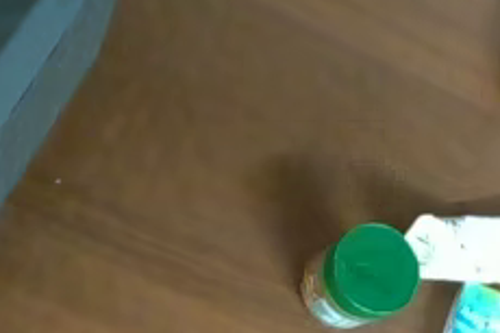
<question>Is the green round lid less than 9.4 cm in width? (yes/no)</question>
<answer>Yes</answer>
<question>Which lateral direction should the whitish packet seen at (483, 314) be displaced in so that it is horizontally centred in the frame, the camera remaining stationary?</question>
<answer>Left</answer>
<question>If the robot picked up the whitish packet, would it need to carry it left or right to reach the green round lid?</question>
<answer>Left</answer>
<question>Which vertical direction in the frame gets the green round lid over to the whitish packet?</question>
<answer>Down</answer>
